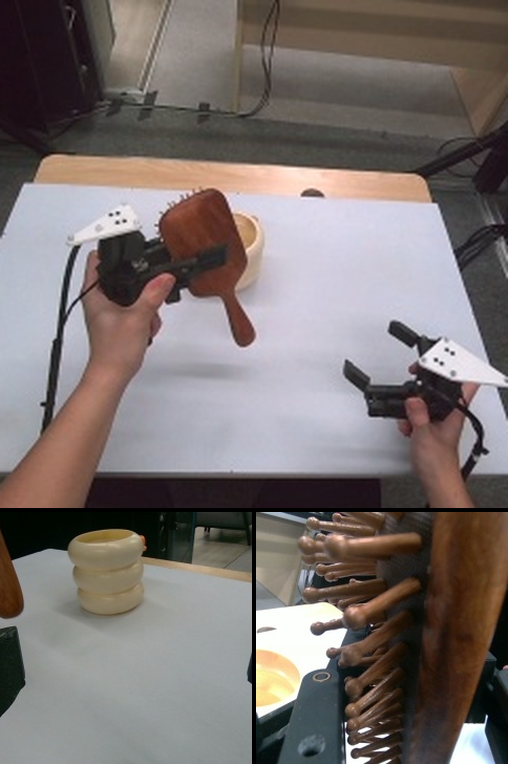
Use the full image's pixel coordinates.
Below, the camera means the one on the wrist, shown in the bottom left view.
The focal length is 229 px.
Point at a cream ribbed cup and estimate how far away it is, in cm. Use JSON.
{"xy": [109, 571], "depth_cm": 29.3}
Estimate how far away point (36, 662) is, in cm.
25.8
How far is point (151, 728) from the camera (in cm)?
18.2
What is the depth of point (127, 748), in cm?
17.0
